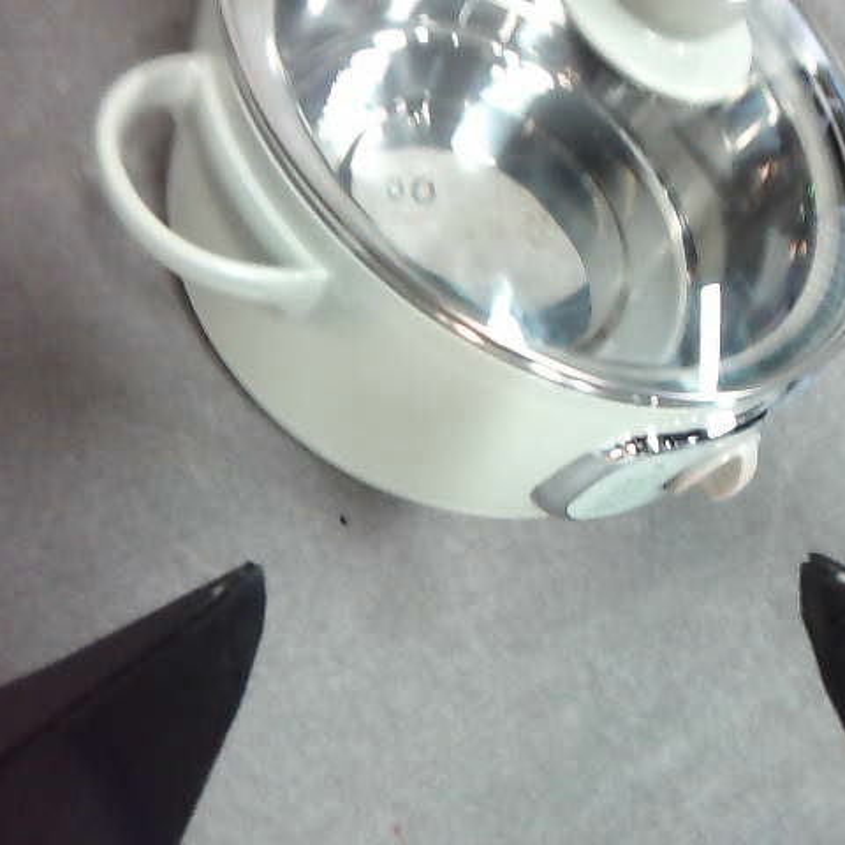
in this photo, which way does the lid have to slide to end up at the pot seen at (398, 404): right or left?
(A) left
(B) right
(A) left
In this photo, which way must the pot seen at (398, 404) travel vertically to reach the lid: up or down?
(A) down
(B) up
(B) up
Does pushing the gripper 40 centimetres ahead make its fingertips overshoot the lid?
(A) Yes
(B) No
(A) Yes
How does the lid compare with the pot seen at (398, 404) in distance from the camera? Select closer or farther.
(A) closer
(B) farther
(B) farther
